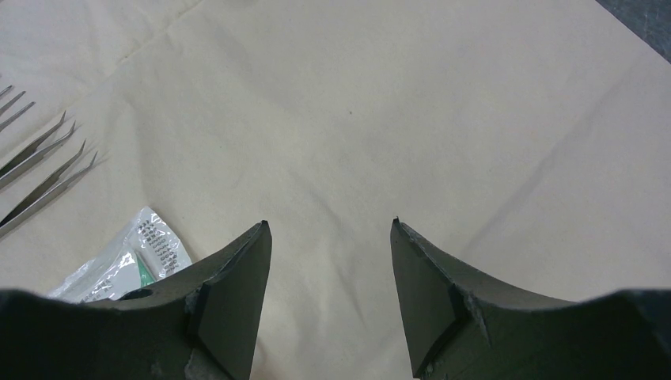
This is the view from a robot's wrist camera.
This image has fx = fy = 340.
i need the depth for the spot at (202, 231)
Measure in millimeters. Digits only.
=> 252
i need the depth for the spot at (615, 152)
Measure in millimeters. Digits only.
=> 278
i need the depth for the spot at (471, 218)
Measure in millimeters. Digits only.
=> 263
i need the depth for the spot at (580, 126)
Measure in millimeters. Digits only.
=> 281
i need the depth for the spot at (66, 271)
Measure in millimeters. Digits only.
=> 242
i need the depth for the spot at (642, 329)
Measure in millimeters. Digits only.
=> 32
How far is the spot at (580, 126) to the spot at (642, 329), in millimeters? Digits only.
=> 311
